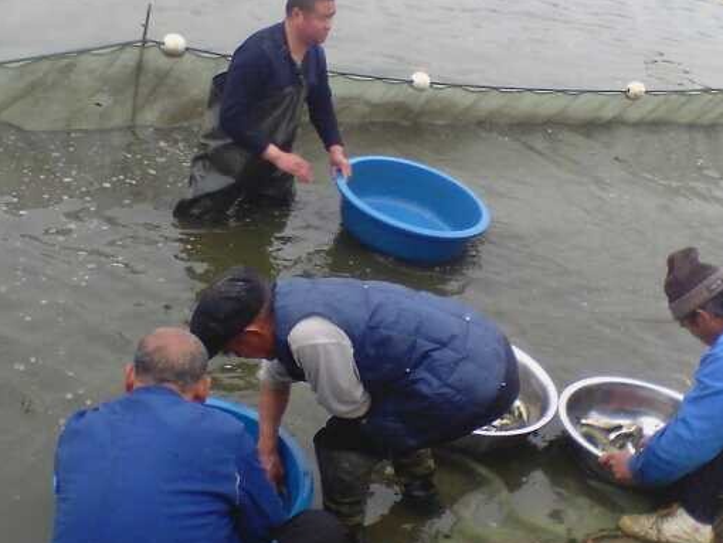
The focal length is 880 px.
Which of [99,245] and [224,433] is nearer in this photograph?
[224,433]

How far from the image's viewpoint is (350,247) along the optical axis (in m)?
6.60

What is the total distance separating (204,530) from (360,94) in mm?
6148

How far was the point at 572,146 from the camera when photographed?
8843mm

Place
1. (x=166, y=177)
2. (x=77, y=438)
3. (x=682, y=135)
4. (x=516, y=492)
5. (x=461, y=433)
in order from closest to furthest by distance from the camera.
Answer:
(x=77, y=438)
(x=461, y=433)
(x=516, y=492)
(x=166, y=177)
(x=682, y=135)

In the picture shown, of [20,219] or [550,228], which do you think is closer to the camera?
[20,219]

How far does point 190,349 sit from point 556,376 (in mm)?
3466

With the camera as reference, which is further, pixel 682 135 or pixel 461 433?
pixel 682 135

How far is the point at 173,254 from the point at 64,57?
2098mm

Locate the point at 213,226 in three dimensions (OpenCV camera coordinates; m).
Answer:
(-1.09, -0.33, 6.48)

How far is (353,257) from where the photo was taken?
652 cm

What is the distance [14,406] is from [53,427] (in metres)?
0.27

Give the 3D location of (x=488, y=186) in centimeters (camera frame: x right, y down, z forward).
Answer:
(112, -75, 790)

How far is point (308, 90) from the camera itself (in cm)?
616

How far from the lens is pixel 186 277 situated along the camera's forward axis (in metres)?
5.90

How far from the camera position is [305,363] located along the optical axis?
334 cm

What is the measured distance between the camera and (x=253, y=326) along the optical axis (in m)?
3.27

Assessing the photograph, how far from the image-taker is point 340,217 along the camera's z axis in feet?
22.4

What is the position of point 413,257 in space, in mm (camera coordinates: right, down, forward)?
(367, -100, 6318)

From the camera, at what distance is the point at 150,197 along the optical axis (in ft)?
21.9

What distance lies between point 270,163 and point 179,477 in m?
3.99

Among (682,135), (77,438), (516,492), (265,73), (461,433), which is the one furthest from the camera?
(682,135)

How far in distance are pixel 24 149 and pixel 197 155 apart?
5.19 feet
